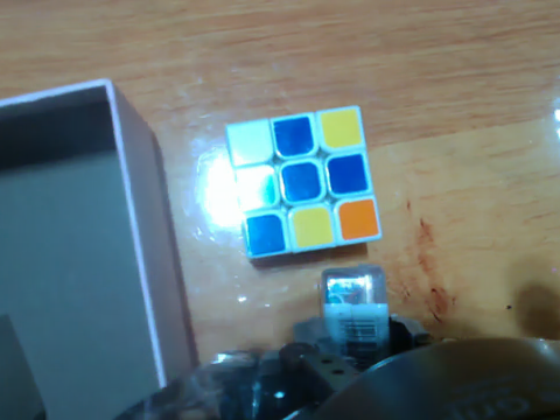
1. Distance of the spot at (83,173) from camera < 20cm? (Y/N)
N.
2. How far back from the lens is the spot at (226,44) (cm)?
27.3
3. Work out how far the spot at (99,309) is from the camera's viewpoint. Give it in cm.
25.6
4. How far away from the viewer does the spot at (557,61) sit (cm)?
27.9
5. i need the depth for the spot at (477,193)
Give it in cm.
27.1
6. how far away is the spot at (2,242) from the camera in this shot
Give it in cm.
25.7
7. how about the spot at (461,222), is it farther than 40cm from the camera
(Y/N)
N.
